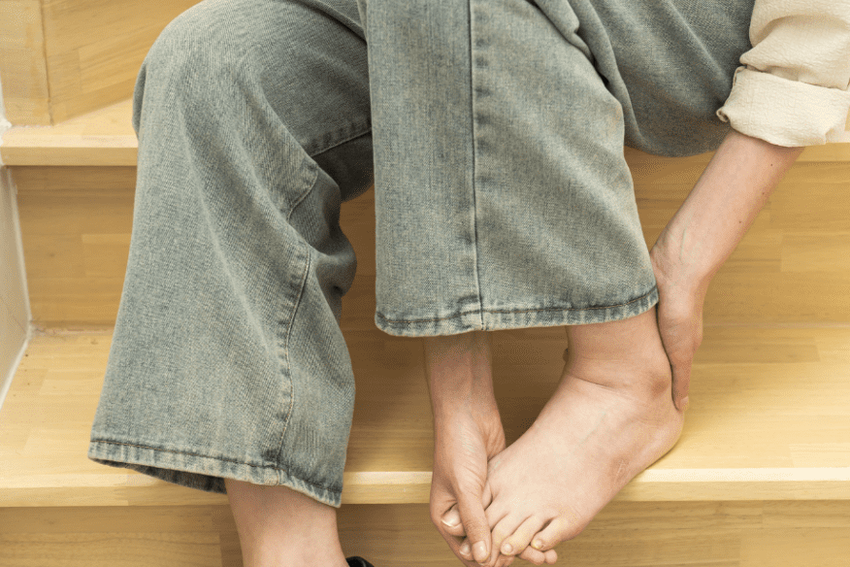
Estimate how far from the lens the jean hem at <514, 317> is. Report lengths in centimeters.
about 119.7 cm
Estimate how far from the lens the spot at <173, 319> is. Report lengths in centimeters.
about 119.4 cm
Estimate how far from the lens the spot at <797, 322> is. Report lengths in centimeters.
about 152.0 cm
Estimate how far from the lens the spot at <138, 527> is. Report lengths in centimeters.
about 139.8 cm
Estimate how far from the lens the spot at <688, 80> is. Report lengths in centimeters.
about 126.9 cm
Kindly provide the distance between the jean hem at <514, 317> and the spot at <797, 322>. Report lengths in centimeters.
about 41.8 cm
